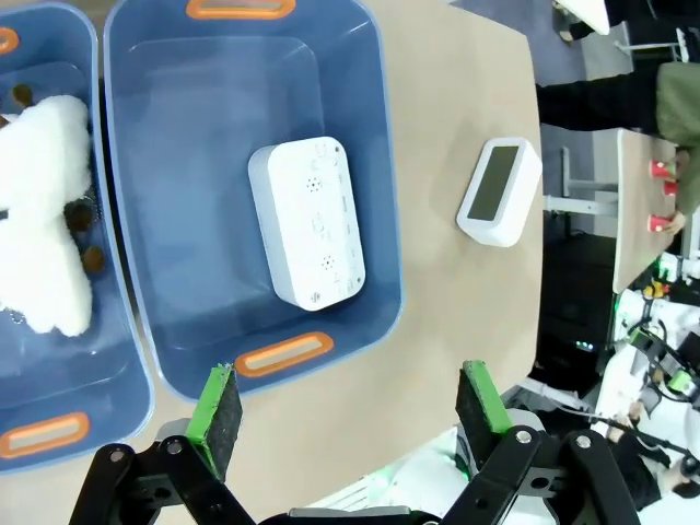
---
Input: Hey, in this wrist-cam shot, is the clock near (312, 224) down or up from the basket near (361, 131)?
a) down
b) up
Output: a)
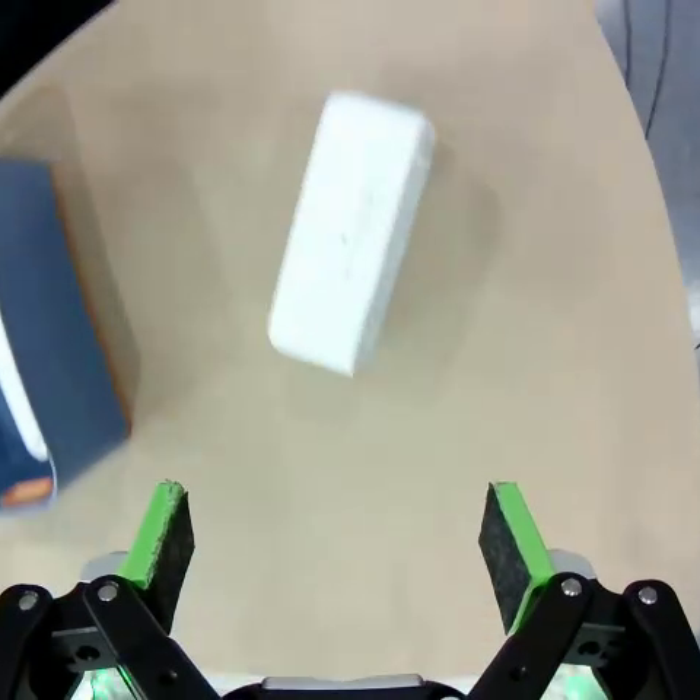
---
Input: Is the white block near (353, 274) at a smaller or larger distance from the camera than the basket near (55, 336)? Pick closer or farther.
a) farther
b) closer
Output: b)
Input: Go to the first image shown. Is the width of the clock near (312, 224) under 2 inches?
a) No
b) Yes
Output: a)
